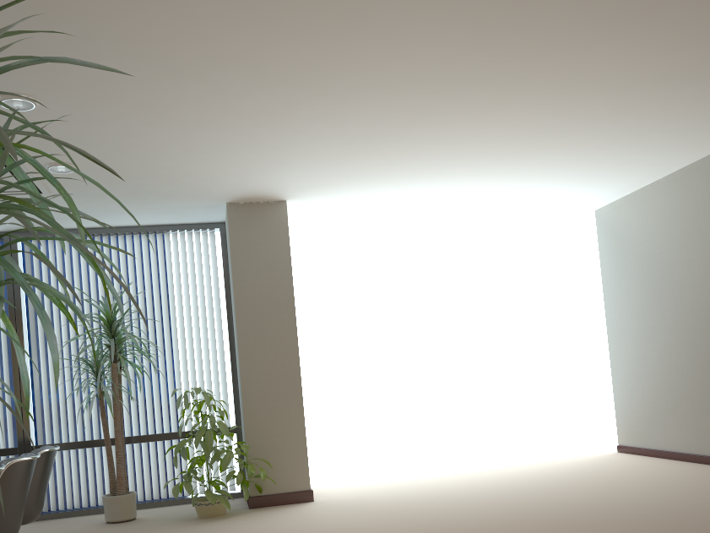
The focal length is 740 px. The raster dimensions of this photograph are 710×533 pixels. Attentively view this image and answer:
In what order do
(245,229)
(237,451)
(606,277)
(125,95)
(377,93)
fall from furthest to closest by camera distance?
(606,277), (245,229), (237,451), (377,93), (125,95)

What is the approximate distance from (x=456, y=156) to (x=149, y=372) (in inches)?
159

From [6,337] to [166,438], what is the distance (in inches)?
77.9

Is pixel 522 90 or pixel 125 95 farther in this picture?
pixel 522 90

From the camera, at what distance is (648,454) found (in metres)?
8.38

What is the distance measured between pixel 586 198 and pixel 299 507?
4844 mm

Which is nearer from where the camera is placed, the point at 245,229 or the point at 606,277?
the point at 245,229

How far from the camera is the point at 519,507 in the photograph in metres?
5.95

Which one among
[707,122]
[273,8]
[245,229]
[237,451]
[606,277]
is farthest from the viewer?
[606,277]

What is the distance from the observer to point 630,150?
23.0 ft

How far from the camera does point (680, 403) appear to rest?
25.7ft

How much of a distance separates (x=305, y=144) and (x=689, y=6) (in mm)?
2872

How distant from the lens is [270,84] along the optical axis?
483cm

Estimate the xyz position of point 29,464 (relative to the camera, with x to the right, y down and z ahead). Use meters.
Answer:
(-2.07, 1.25, 4.63)

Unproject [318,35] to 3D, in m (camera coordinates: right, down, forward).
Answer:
(-0.20, -1.25, 4.24)

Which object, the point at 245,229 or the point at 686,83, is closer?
the point at 686,83

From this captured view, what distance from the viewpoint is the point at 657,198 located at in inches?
323

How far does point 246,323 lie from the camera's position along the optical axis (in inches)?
291

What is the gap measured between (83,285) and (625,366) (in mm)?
6328

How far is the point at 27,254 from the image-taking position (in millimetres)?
8037

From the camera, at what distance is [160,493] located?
7896 millimetres

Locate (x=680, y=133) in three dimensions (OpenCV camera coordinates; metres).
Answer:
(2.82, -1.14, 6.62)

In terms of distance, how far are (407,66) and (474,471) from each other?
5.22m
